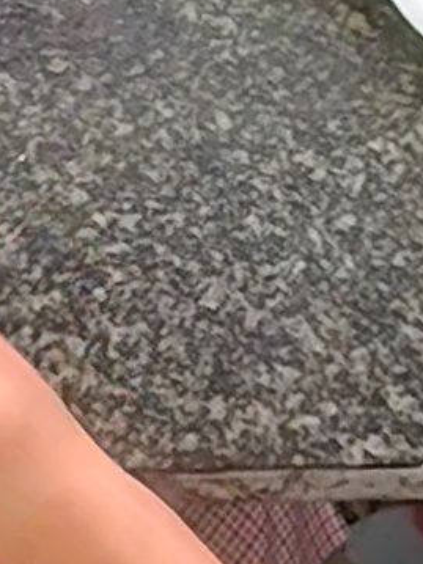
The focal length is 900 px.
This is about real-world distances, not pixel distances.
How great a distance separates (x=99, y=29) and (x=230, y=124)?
7.9cm

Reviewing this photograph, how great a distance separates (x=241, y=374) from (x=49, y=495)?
0.488 feet

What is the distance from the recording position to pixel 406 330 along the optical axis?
37.7 centimetres

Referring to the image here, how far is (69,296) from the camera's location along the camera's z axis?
38.0cm

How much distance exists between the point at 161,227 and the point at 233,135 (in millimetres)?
53

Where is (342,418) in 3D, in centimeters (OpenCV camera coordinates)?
(5.1, 5.2, 36.8)

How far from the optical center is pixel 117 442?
0.367 meters

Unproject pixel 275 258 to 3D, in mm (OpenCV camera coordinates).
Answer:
(27, -11, 384)

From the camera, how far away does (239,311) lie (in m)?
0.379

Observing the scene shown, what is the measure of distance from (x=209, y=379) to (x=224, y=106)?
12.1 cm

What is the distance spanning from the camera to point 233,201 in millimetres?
390

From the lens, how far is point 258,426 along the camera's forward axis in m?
0.368

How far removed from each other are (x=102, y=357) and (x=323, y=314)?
0.300 ft

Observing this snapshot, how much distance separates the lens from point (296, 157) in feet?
1.293

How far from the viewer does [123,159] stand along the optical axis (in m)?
0.394

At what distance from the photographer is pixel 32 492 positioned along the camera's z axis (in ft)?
0.765

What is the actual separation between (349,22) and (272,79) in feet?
0.158

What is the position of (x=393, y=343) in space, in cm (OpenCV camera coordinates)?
(7.4, 2.4, 37.6)
